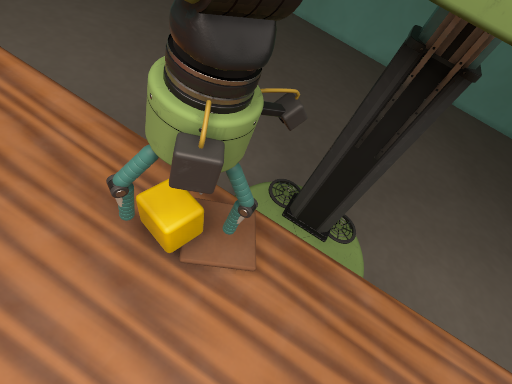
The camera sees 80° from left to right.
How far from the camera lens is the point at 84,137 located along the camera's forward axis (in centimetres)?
40.5

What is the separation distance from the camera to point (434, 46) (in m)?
0.578

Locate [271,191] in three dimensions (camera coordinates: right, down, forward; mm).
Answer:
(56, -2, 1102)

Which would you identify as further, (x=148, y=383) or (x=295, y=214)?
(x=295, y=214)

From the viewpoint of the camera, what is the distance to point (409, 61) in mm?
615

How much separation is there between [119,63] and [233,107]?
1743 millimetres

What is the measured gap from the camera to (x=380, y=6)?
2.562m

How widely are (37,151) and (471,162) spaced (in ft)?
8.553

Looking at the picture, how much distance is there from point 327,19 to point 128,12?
1.732m

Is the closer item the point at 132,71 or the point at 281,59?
the point at 132,71

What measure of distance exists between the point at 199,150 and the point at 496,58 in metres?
3.136

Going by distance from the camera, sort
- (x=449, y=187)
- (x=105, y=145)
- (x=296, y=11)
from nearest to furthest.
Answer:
(x=105, y=145) < (x=449, y=187) < (x=296, y=11)

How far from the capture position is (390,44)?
269.7 centimetres

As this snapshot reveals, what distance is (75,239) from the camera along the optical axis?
12.71 inches

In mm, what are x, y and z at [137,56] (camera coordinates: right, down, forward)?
(-673, -769, 1742)

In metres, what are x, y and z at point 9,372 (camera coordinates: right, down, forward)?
(-0.197, 0.144, 0.245)

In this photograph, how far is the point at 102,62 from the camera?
1.617m

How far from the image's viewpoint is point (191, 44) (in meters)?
0.167

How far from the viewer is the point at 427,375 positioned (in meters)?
0.354

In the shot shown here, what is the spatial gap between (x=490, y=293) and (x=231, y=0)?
1.858 meters

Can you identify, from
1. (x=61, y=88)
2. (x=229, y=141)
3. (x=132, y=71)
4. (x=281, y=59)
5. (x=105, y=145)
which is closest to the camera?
(x=229, y=141)

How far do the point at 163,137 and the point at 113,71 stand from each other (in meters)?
1.655

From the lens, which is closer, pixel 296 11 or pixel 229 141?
pixel 229 141
